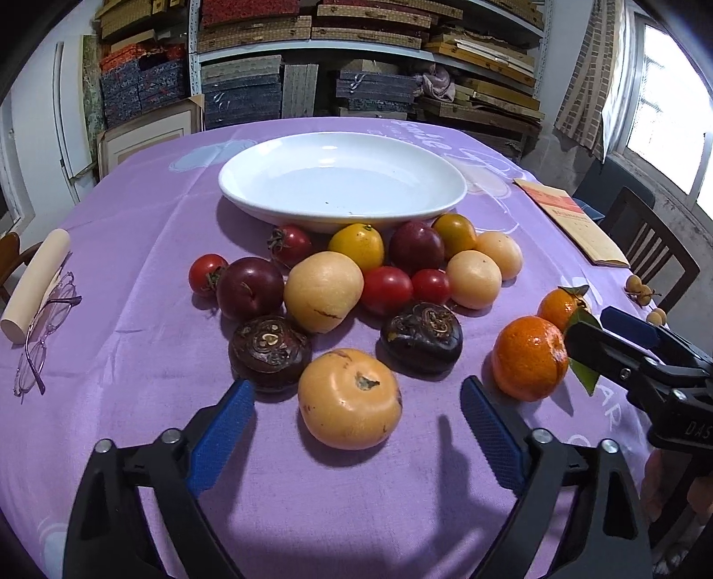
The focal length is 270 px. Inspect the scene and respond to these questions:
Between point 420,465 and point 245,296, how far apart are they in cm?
12.0

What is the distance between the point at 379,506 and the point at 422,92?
1.672 metres

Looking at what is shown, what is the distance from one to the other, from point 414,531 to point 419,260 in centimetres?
15.6

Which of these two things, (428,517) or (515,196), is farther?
(515,196)

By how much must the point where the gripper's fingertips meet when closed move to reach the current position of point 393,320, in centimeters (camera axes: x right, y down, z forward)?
(1.8, -2.6, 1.3)

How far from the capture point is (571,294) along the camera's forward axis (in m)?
0.146

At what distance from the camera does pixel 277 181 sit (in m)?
0.274

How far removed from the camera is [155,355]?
0.437 feet

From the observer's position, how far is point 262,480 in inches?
3.93

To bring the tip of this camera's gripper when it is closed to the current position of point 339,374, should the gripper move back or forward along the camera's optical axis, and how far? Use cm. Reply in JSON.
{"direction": "back", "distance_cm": 2.8}

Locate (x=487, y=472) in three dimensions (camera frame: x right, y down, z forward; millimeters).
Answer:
(65, 86, 108)

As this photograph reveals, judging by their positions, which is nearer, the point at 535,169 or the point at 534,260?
the point at 534,260

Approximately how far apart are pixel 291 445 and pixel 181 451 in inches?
2.42

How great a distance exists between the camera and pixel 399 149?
0.323 metres

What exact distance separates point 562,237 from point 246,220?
0.379 m

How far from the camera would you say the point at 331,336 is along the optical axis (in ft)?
0.512

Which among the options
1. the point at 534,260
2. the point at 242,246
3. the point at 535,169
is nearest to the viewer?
the point at 242,246

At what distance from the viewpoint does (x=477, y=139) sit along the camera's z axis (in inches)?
47.73

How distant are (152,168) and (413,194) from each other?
1.537ft

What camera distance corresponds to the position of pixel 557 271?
224mm

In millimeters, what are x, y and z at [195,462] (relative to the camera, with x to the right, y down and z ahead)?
(-46, 45, 58)

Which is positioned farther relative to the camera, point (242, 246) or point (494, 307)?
point (242, 246)

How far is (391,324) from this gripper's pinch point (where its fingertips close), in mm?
31

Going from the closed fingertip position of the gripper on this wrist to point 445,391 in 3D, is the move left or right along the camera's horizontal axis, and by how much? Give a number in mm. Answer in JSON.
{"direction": "right", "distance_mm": 47}

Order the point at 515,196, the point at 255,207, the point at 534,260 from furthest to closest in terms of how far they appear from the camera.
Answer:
the point at 515,196
the point at 534,260
the point at 255,207

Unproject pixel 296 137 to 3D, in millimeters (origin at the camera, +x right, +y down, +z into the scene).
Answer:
(-84, -225, 315)

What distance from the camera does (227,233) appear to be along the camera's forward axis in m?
0.218
